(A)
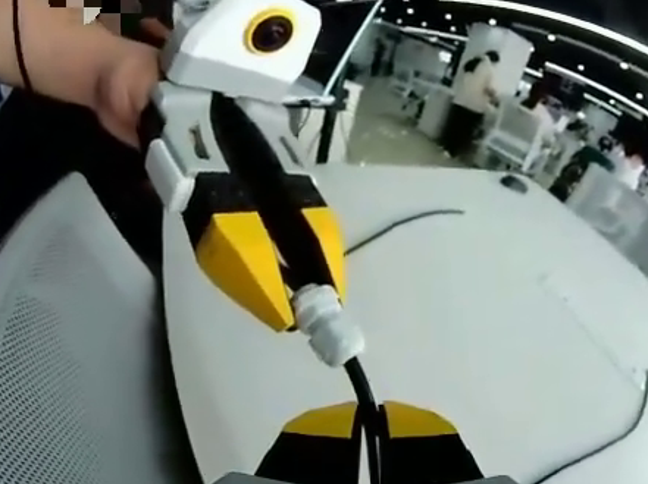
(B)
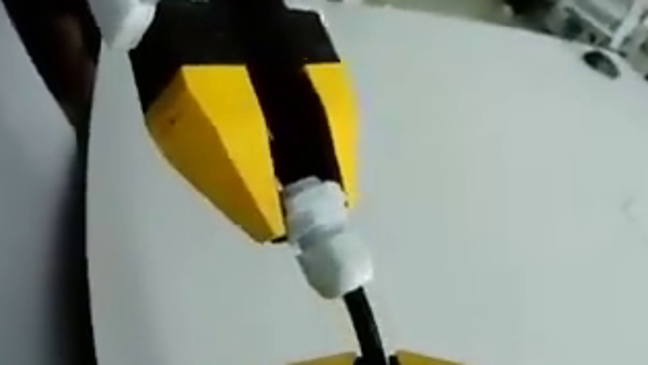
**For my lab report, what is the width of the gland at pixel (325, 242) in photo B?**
1.5 cm

